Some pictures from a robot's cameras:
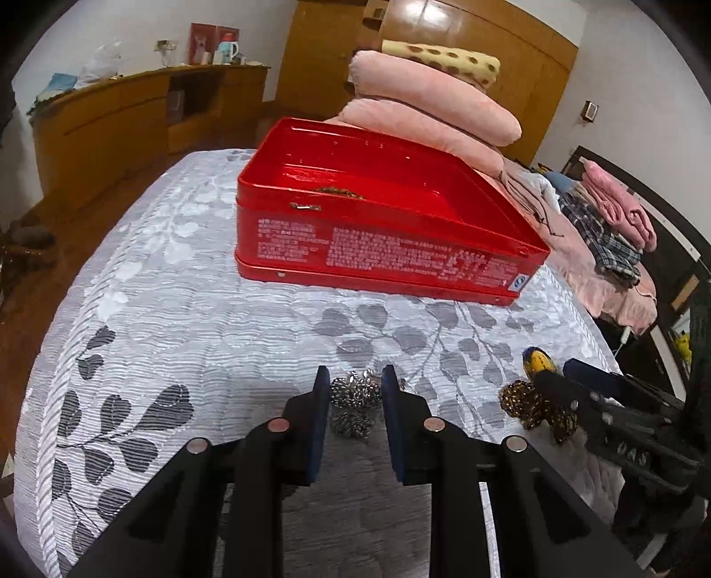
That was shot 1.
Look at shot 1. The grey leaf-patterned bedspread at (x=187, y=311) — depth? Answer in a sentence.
By my estimate, the grey leaf-patterned bedspread at (x=187, y=311) is 14.2 centimeters from the camera.

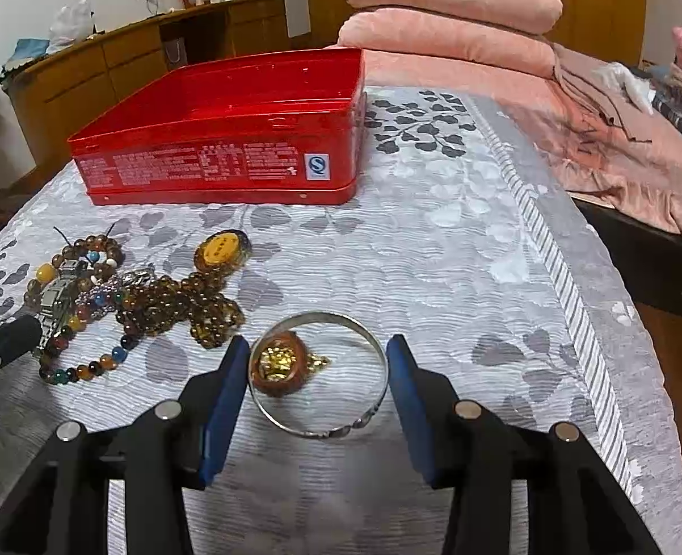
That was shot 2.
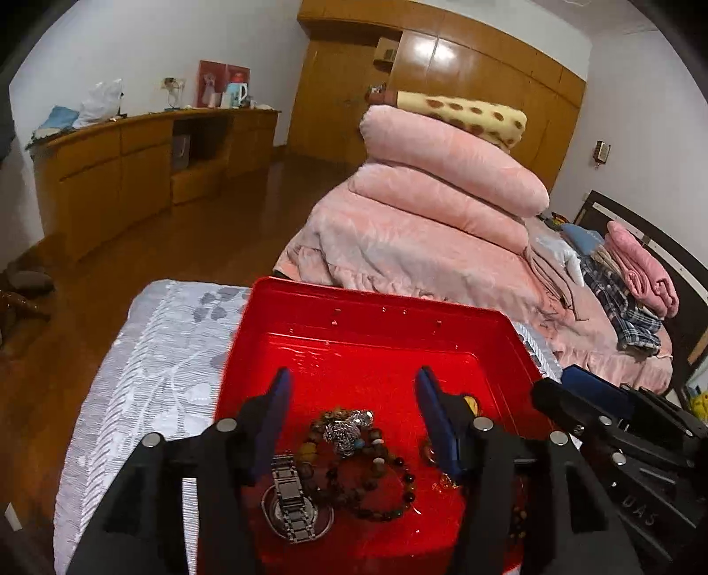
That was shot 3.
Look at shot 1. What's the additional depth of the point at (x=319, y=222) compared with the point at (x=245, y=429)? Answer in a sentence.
Taking the point at (x=245, y=429) as the reference, the point at (x=319, y=222) is farther away by 3.9 centimeters.

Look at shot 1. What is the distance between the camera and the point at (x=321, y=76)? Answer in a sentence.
The point at (x=321, y=76) has a depth from the camera of 265.1 centimeters.

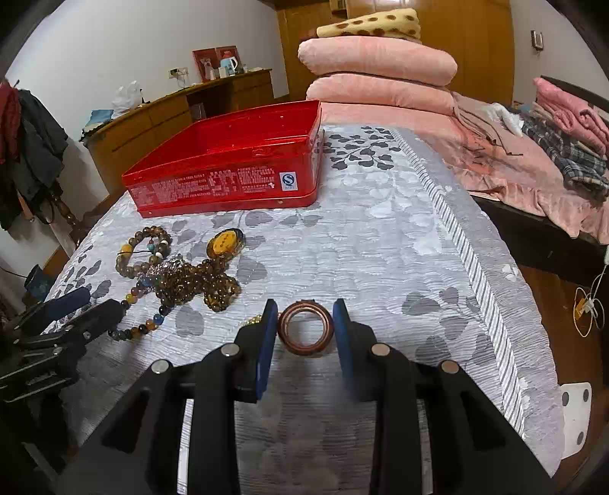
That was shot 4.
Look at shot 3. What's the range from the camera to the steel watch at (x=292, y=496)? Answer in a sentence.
The distance from the camera to the steel watch at (x=292, y=496) is 13.4 centimeters.

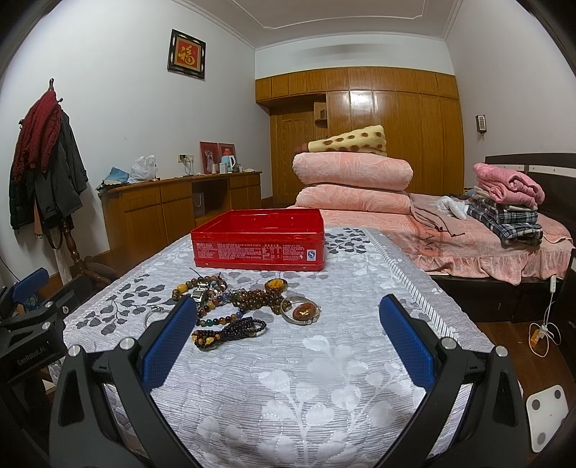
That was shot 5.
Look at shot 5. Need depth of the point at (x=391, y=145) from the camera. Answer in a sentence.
The range from the camera to the point at (x=391, y=145) is 296.0 centimeters.

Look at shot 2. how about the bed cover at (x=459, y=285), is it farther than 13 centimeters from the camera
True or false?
True.

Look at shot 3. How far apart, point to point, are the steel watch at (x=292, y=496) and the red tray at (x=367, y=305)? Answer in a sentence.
Measured in 3D, the distance from the steel watch at (x=292, y=496) to the red tray at (x=367, y=305) is 16.5 centimeters.

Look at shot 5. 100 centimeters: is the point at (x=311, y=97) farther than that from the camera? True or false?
True.

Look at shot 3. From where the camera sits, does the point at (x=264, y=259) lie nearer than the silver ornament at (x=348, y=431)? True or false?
False.

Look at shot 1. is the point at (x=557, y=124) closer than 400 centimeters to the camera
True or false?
True.

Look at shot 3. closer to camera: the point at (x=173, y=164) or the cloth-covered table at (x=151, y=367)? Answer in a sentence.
In the comparison between the point at (x=173, y=164) and the cloth-covered table at (x=151, y=367), the closer to the camera is the cloth-covered table at (x=151, y=367).

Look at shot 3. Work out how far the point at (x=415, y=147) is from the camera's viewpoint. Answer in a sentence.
The point at (x=415, y=147) appears at a camera distance of 67.9 centimeters.

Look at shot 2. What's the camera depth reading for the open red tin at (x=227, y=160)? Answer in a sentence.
The open red tin at (x=227, y=160) lies at roughly 21.7 centimeters from the camera.

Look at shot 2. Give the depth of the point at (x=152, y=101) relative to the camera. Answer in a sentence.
The scene depth at the point at (x=152, y=101) is 32.6 centimeters.

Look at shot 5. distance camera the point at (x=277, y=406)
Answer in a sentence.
The distance between the lens and the point at (x=277, y=406) is 13.3 centimeters.

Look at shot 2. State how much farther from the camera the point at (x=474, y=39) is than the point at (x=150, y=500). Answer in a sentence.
Seen from the camera, the point at (x=474, y=39) lies further off than the point at (x=150, y=500) by about 66.3 centimeters.

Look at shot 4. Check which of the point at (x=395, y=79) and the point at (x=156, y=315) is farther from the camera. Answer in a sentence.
Of the point at (x=395, y=79) and the point at (x=156, y=315), the one sitting further away is the point at (x=395, y=79).

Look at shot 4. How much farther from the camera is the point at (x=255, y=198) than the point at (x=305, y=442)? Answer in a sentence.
The difference in camera distance, the point at (x=255, y=198) minus the point at (x=305, y=442), is 14.0 centimeters.

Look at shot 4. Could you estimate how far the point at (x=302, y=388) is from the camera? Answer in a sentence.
The z-distance from the camera to the point at (x=302, y=388) is 11.0 centimeters.

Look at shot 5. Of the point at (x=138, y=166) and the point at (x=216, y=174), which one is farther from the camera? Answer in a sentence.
Of the point at (x=216, y=174) and the point at (x=138, y=166), the more distant from the viewpoint is the point at (x=216, y=174).

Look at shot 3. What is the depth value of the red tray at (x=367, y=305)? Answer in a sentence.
By my estimate, the red tray at (x=367, y=305) is 23.8 centimeters from the camera.

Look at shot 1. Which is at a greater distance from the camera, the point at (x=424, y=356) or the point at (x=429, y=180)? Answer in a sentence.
Between the point at (x=424, y=356) and the point at (x=429, y=180), the more distant from the lens is the point at (x=429, y=180).

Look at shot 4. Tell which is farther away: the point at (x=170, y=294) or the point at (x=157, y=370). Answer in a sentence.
Of the point at (x=170, y=294) and the point at (x=157, y=370), the one with the larger depth is the point at (x=170, y=294).

